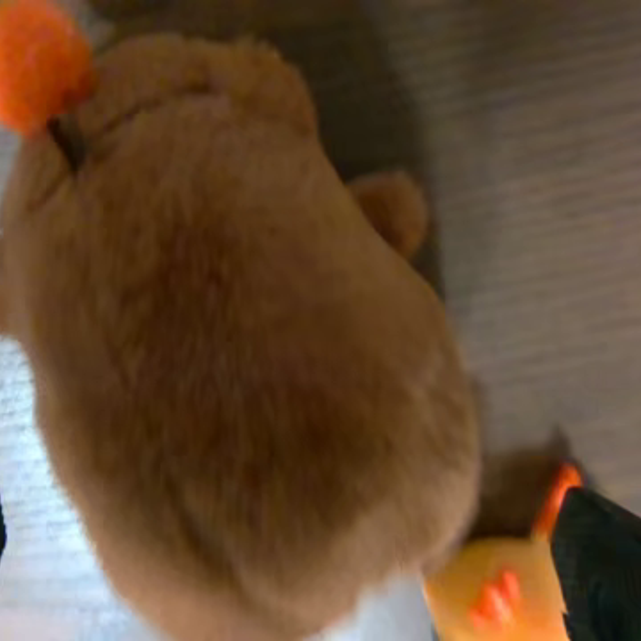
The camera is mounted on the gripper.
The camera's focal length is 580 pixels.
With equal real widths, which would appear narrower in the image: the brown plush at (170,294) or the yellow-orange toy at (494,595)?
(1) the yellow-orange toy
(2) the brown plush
(1) the yellow-orange toy

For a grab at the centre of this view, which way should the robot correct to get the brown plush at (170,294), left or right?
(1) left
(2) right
(1) left

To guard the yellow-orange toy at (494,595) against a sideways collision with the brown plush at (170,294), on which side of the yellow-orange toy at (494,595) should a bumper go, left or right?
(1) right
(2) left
(2) left

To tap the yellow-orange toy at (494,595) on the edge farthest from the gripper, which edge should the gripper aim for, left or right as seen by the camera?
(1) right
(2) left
(1) right

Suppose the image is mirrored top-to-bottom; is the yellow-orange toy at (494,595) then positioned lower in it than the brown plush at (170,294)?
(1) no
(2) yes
(1) no

